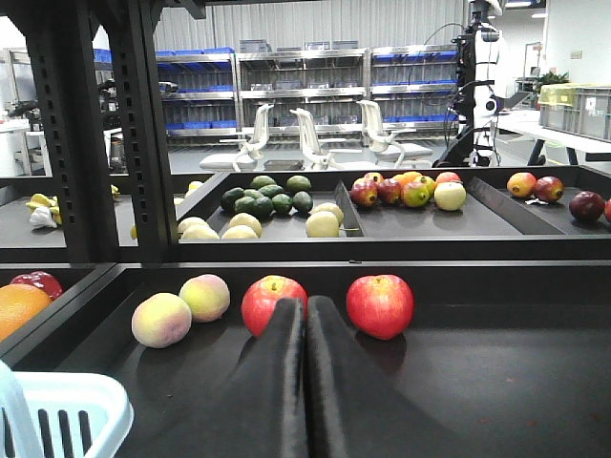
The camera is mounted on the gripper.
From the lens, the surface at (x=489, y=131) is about 2217 mm away.
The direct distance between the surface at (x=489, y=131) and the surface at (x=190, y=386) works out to 2006 mm.
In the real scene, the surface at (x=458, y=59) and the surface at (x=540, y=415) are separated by 2120 mm, point to point.
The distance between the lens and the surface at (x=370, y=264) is 787 mm.
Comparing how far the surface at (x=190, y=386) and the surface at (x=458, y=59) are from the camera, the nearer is the surface at (x=190, y=386).
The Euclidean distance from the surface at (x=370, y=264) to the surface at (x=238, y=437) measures 738 mm.
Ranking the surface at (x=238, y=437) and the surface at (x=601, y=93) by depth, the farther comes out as the surface at (x=601, y=93).
